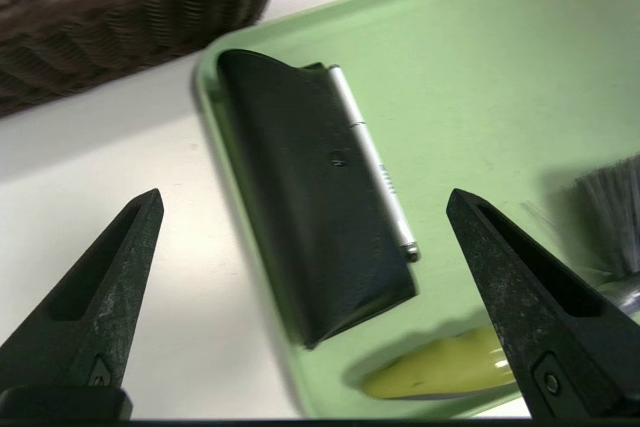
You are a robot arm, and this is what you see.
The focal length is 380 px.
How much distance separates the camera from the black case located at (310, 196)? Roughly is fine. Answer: 20 cm
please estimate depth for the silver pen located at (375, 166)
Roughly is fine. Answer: 23 cm
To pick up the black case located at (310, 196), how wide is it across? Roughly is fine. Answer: 8 cm
